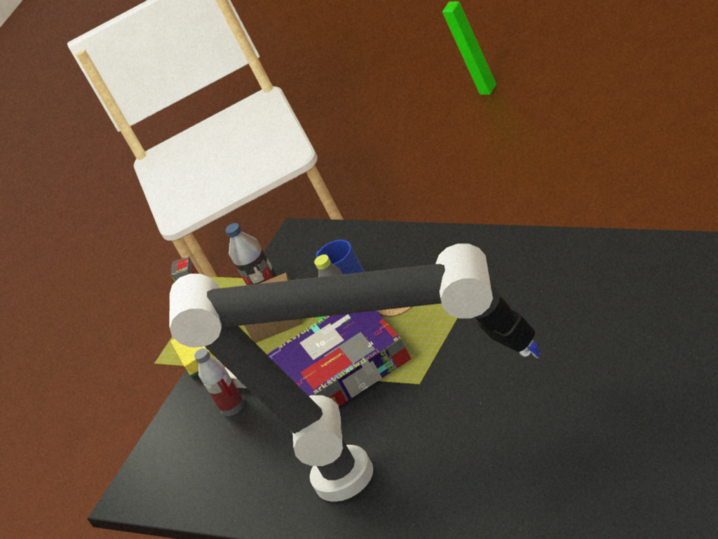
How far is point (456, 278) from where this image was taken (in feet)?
12.68

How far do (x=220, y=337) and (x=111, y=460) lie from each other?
1.90m

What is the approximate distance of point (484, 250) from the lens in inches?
181.74

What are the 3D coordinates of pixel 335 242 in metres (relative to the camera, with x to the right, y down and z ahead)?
(-0.049, -0.056, 4.666)

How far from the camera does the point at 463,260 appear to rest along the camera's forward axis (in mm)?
3899

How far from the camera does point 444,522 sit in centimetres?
407.4

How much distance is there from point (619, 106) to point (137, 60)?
1.31 metres

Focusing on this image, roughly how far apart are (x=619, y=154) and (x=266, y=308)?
219.0 centimetres

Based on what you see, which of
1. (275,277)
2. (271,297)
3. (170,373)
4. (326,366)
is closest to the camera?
(271,297)

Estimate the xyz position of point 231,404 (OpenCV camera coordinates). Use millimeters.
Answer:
(-257, 272, 4524)

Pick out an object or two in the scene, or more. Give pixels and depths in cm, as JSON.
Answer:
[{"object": "box", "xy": [341, 355], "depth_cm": 444.8}]

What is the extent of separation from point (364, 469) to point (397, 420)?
0.15m

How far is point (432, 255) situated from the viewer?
15.331 ft

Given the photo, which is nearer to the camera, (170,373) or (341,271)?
(341,271)

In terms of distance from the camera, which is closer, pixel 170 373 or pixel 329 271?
pixel 329 271

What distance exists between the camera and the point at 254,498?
14.195 feet

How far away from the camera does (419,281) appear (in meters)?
3.90

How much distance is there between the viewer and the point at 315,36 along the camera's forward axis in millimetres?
6969
